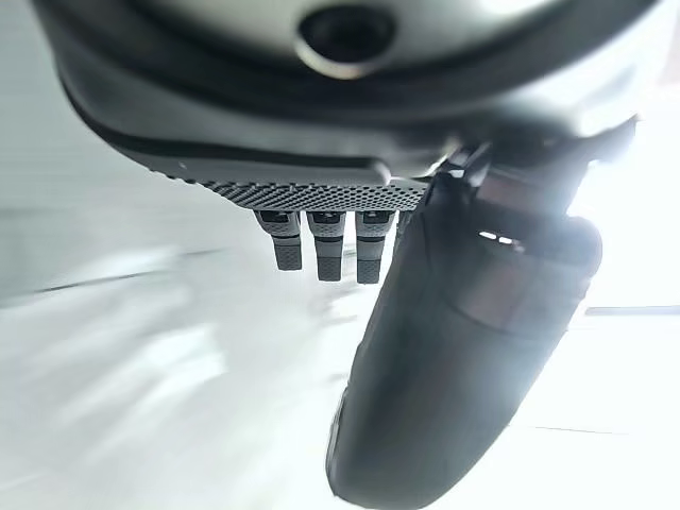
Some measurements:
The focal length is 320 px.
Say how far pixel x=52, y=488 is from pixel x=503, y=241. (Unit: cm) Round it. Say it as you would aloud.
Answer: Twenty-six centimetres.
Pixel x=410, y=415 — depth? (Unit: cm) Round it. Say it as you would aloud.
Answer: Seven centimetres.
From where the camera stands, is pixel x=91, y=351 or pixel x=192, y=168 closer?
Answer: Pixel x=192, y=168.
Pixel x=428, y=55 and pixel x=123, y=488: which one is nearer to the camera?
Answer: Pixel x=428, y=55.
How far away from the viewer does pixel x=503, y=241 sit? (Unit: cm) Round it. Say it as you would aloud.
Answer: Six centimetres.
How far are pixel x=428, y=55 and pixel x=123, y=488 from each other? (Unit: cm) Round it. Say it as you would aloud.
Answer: Twenty-nine centimetres.
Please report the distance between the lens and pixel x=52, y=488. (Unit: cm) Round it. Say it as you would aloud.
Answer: Seventeen centimetres.
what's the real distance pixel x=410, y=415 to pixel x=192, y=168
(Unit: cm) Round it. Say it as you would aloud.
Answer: Seven centimetres.
